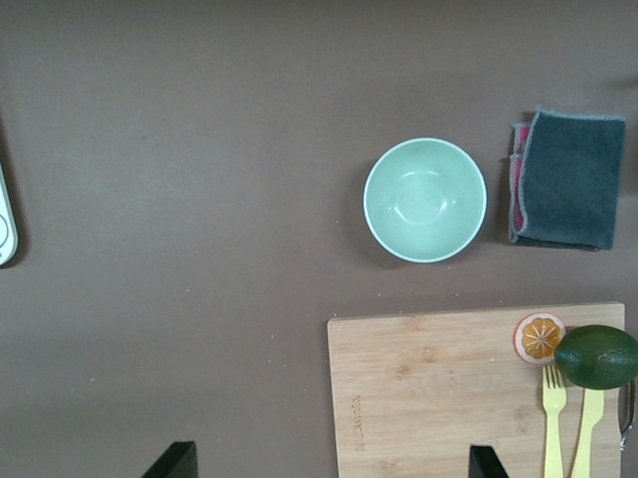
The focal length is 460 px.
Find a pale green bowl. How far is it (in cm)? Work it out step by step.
Position in the image: (425, 190)
Edge pixels: (425, 138), (425, 261)
Apparent span = 261 - 138 = 123 px
True span: about 11.9 cm
Depth = focal length * true span / apparent span = 460 * 11.9 / 123 = 44.5 cm
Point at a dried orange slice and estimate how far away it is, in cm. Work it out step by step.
Position in the image: (540, 330)
Edge pixels: (527, 360), (548, 313)
Apparent span = sqrt((548 - 527)^2 + (360 - 313)^2) = 51 px
True span: about 5.6 cm
Depth = focal length * true span / apparent span = 460 * 5.6 / 51 = 50.5 cm
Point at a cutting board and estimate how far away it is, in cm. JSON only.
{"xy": [429, 386], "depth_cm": 51.7}
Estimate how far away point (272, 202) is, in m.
0.50
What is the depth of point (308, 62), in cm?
48.0
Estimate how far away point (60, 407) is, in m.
0.54
